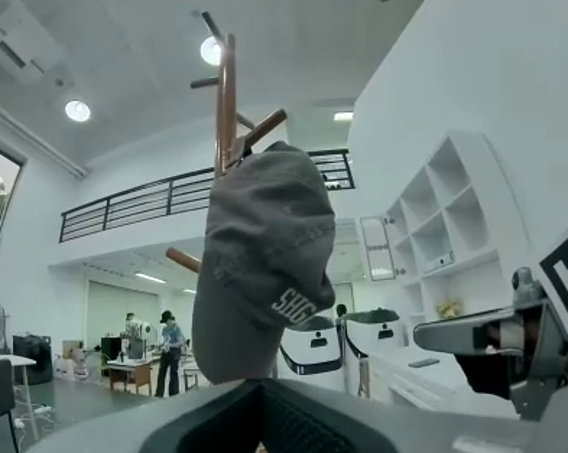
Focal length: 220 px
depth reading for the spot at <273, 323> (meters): 0.2
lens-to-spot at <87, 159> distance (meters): 4.2
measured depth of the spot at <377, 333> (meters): 1.8
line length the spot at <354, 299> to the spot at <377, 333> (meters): 4.7
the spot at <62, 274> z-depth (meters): 3.3
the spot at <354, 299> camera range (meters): 6.2
